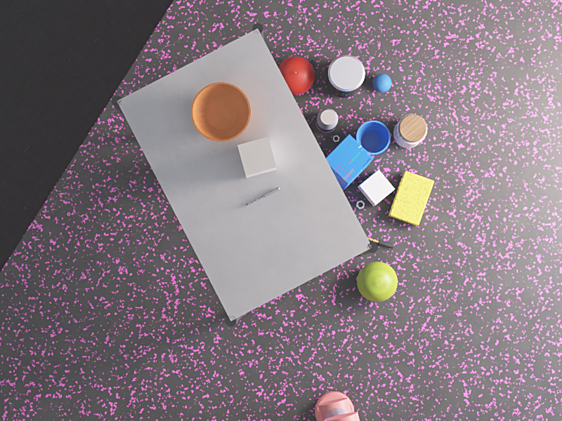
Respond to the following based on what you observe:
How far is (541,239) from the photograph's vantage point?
2857 mm

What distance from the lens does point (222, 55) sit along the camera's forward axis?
7.442 ft

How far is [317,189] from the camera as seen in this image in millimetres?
2258

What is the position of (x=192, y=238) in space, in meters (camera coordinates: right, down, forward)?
(-0.144, 0.047, 2.254)

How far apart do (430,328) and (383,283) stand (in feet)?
0.52

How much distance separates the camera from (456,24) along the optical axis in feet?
9.44

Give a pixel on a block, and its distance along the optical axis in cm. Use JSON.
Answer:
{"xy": [257, 157], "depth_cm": 220.9}

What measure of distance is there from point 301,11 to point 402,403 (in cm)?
84.2

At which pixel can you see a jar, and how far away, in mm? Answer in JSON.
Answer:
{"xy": [409, 130], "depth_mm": 2756}

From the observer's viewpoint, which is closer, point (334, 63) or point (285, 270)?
point (285, 270)

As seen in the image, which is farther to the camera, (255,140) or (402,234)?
(402,234)

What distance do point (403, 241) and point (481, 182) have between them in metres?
0.20

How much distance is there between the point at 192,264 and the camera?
285.4 centimetres

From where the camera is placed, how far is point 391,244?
9.342ft

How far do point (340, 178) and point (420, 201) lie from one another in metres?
0.22

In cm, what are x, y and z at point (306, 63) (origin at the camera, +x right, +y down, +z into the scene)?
(5.2, -30.1, 281.4)

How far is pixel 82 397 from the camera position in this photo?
9.321 feet

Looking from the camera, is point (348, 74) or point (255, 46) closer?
point (255, 46)

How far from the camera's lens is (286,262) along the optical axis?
88.68 inches
